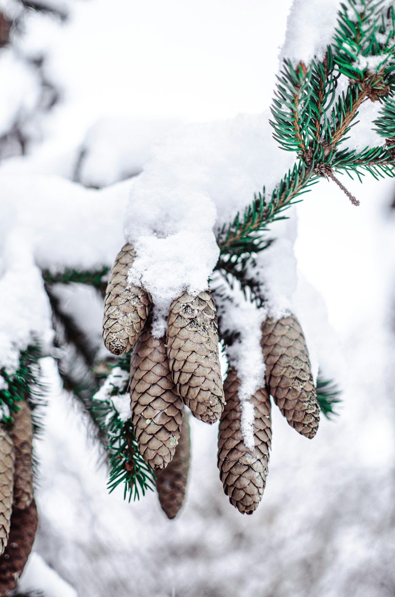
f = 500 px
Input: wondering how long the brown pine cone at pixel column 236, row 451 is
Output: 10.0 centimeters
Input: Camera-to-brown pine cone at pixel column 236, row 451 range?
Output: 34.7 centimeters
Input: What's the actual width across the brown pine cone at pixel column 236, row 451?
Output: 3.5 centimeters
